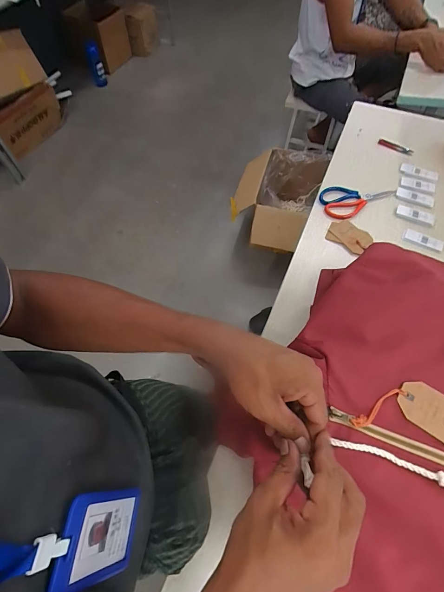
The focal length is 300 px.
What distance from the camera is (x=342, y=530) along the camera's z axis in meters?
0.221

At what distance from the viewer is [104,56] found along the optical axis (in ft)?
6.836

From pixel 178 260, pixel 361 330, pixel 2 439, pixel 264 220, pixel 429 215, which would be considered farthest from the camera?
pixel 178 260

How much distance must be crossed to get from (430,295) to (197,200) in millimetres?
1506

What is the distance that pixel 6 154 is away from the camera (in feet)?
5.553

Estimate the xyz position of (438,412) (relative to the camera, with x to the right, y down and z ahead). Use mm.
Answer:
(272, 147, 380)

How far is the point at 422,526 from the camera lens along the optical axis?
12.52 inches

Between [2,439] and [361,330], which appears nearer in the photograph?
[2,439]

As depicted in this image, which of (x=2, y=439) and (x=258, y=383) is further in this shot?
(x=258, y=383)

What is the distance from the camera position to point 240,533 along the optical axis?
0.732 ft

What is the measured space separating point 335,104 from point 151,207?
3.581ft

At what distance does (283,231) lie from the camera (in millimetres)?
1392

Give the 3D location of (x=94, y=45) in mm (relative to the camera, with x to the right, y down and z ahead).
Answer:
(-849, -1662, 2002)

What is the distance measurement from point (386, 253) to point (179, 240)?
4.507 ft

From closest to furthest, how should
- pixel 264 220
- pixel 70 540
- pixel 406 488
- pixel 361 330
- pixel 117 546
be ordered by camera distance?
pixel 70 540 → pixel 117 546 → pixel 406 488 → pixel 361 330 → pixel 264 220

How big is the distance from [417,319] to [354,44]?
48.27 inches

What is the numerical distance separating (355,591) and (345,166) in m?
0.849

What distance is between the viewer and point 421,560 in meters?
0.304

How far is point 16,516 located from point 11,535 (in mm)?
10

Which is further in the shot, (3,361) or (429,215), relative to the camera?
(429,215)

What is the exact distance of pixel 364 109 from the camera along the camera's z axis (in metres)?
0.910

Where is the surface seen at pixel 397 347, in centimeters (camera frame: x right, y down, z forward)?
(24.2, 7.1, 41.6)

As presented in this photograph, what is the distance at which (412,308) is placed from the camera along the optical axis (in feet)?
1.397
